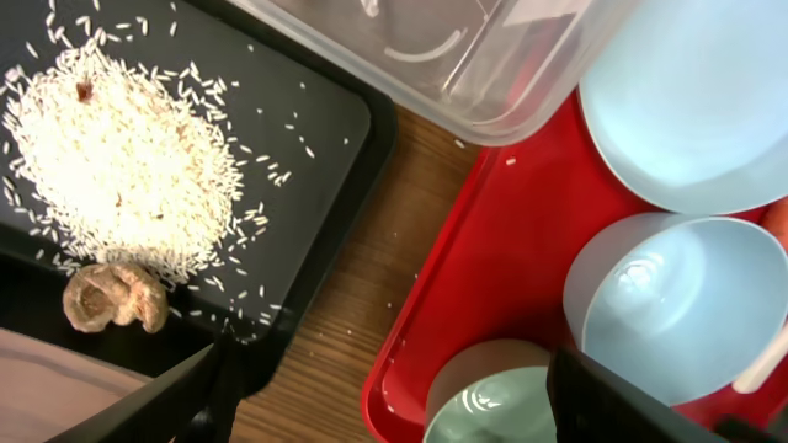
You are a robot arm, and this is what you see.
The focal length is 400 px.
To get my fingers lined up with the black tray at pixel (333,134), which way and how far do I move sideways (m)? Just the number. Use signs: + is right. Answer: -0.033
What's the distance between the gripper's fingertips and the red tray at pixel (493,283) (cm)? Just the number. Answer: 16.9
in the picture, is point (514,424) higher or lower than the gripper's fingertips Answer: lower
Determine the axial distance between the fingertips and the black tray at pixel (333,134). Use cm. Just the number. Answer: 14.2
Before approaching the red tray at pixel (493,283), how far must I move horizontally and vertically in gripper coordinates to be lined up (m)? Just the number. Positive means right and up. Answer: [0.062, -0.074]
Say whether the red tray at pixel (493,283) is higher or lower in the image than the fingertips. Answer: higher
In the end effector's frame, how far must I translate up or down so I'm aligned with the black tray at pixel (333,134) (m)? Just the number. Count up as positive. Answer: 0.020
